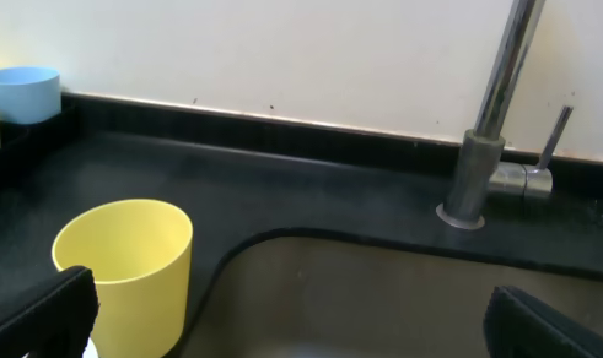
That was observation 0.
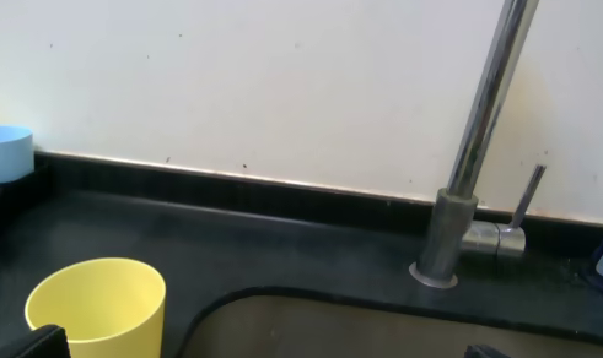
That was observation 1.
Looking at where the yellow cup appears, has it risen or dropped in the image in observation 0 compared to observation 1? risen
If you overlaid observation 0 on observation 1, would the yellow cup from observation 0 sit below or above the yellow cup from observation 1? above
